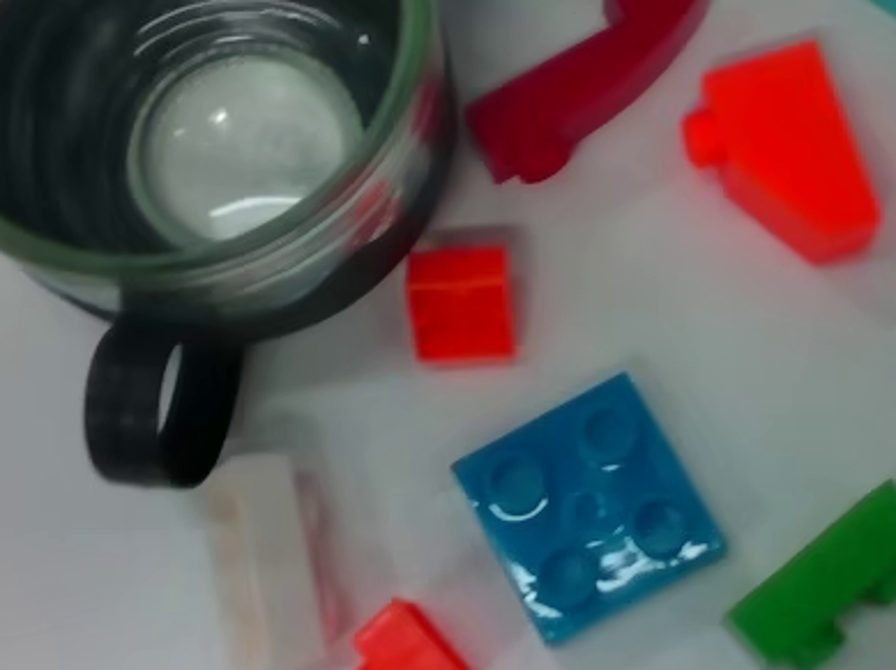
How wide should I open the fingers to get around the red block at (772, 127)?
2.2 cm
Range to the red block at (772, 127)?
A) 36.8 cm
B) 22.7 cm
B)
